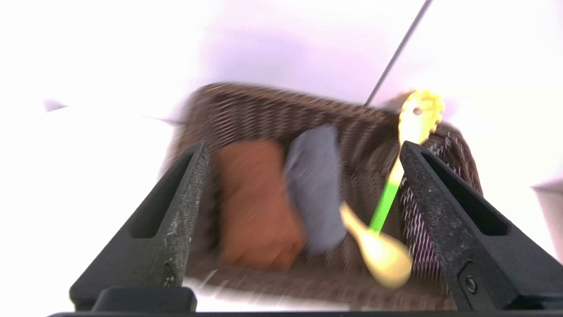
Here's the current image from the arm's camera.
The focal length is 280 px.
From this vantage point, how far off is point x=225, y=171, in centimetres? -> 32.2 cm.
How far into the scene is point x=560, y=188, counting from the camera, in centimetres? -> 41.3 cm.
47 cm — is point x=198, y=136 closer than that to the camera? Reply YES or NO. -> YES.
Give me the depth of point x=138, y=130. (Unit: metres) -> 0.388 m.
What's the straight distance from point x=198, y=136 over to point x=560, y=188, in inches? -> 20.2 in.
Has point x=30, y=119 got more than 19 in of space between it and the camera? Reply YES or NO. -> NO.
